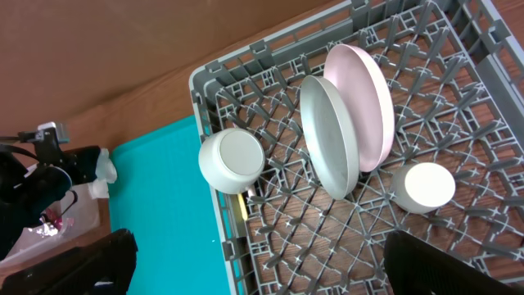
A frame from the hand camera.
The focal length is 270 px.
Q1. Distance of the small white cup near (422, 181) from the gripper fingertips in cm? Reply in plain English.
A1. That's about 32.3 centimetres.

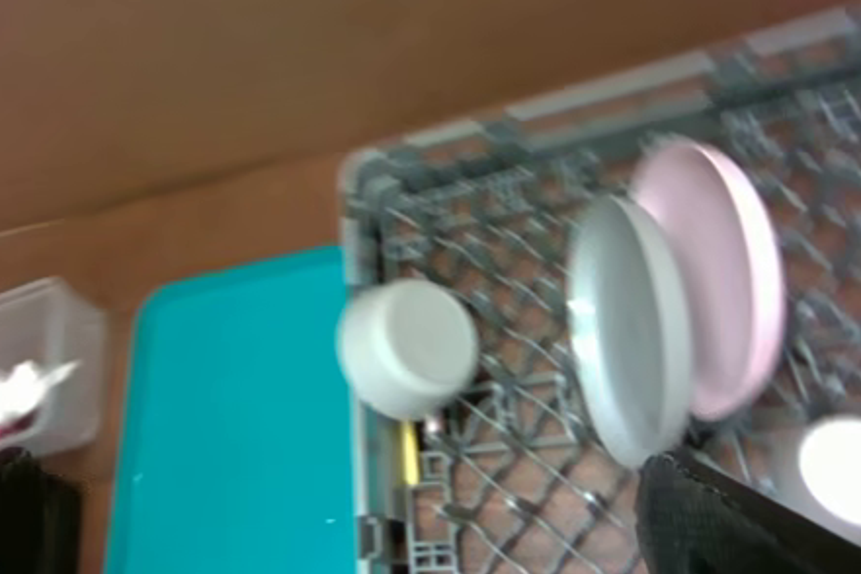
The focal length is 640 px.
Q2. Distance of the small white cup near (409, 344) from the gripper fingertips in cm? Reply in plain English.
A2. That's about 40.3 centimetres.

